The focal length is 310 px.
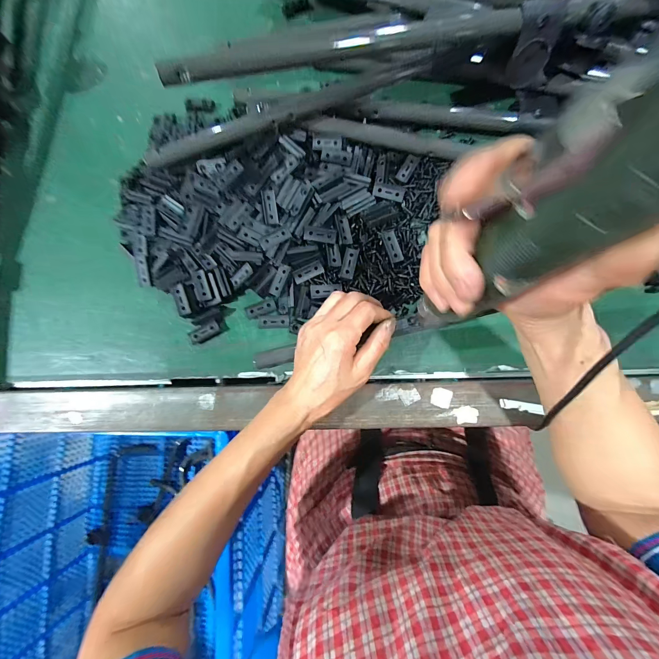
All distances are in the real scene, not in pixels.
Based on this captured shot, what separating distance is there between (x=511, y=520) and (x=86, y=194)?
58.7cm

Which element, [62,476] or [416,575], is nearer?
[416,575]

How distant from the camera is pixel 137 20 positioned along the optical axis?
1.349ft

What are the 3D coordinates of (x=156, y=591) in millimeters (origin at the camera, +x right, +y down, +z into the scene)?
(-142, 215, 255)

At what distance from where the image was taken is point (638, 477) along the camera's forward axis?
9.34 inches

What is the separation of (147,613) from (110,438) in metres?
1.023

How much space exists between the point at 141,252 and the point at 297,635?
38.2 centimetres

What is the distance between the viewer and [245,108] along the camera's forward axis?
1.161 feet

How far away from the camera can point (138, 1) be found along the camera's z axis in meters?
0.415

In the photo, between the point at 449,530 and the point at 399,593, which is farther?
the point at 449,530

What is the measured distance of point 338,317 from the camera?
28.4 cm

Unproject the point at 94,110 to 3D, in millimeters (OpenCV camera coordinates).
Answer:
(-300, -279, 396)

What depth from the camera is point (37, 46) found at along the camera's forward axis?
416mm

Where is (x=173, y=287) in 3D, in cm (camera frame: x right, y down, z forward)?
(-17.4, -4.7, 34.6)

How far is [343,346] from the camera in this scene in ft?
0.863

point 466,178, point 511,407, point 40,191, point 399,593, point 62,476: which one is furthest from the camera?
point 62,476

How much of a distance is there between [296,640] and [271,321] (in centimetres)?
26.3

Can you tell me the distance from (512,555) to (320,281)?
28.8cm

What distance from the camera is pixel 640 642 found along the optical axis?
0.162 m

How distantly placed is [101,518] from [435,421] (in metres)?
1.281

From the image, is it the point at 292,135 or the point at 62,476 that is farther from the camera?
the point at 62,476

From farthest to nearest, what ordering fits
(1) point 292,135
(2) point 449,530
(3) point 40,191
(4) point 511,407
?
(3) point 40,191 > (1) point 292,135 > (4) point 511,407 > (2) point 449,530

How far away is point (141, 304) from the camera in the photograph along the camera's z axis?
354 mm
